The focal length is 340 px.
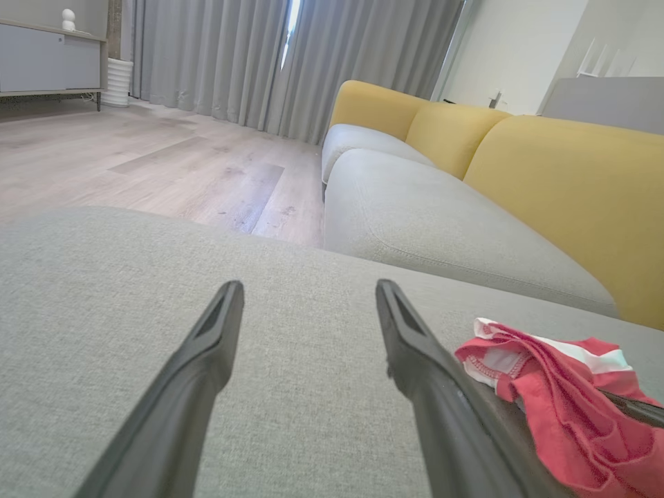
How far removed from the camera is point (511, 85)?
2.02 meters

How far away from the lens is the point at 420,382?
8.1 centimetres

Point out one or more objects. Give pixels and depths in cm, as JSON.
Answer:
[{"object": "sofa", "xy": [611, 208], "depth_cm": 85.2}, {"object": "garment", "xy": [563, 408], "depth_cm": 20.5}]

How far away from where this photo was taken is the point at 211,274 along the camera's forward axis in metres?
0.30

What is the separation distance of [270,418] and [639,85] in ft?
5.45

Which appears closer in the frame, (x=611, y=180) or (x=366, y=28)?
(x=611, y=180)

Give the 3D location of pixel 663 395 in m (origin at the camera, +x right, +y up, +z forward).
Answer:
(0.314, -0.139, 0.320)

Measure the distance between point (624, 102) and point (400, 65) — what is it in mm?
2371

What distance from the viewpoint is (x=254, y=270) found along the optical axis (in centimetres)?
32.8

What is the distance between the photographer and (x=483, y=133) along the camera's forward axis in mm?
1648

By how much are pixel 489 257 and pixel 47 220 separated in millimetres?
696

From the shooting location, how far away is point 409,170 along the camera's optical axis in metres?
1.26

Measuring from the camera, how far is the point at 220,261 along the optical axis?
1.071 ft

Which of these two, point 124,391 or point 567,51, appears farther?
point 567,51

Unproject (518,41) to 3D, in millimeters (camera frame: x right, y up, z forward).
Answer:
(1085, 1210, 2061)

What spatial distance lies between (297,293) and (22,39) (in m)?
2.25

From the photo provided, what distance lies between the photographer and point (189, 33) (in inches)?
121.54

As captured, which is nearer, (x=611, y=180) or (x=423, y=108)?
(x=611, y=180)
